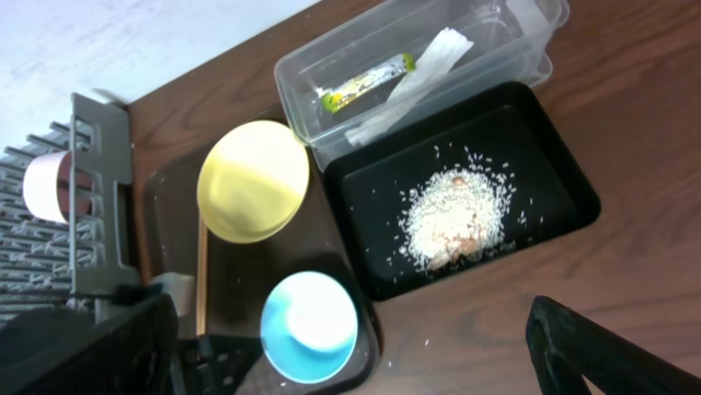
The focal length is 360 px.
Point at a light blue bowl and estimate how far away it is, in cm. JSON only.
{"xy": [310, 314], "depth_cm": 44.8}
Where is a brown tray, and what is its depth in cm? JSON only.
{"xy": [249, 267], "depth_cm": 50.1}
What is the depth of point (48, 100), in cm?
60.8
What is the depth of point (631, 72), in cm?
41.3
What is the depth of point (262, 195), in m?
0.523
